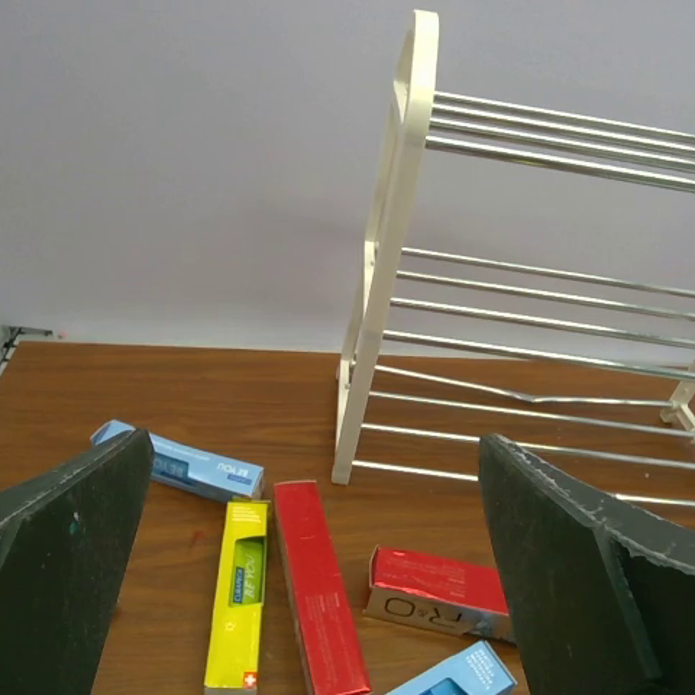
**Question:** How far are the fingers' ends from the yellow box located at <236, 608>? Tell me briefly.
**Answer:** roughly 333 mm

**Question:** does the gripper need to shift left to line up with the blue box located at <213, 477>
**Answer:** yes

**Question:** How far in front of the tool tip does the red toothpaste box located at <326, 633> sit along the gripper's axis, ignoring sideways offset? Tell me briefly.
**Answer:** 39 mm in the pointing direction.

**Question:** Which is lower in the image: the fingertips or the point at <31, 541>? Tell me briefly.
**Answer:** In the image, the point at <31, 541> appears lower than the fingertips.

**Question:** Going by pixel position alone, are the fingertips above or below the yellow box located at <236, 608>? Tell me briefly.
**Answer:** In the picture, the fingertips are above the yellow box located at <236, 608>.

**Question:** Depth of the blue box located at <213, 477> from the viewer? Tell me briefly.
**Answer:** It's roughly 522 mm from the lens.

